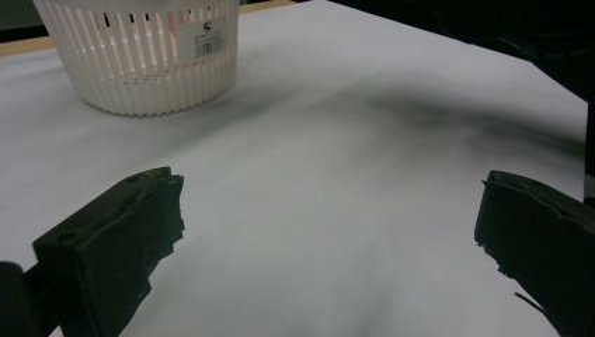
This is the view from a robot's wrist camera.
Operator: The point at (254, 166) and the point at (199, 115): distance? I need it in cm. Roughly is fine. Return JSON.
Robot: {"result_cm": 8}
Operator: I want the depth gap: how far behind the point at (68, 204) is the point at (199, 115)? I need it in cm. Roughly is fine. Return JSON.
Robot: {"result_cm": 9}
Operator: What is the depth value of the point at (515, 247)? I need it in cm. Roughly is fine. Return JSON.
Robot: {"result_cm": 8}
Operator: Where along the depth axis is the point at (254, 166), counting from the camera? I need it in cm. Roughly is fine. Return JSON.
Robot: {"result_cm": 23}
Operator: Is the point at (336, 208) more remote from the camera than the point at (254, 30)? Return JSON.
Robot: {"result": false}
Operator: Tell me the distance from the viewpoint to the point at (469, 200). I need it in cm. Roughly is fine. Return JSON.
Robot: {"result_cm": 22}
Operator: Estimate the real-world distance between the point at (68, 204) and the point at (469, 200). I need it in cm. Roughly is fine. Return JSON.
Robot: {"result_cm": 27}
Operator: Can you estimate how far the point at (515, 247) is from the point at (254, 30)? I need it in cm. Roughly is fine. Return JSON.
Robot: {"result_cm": 46}
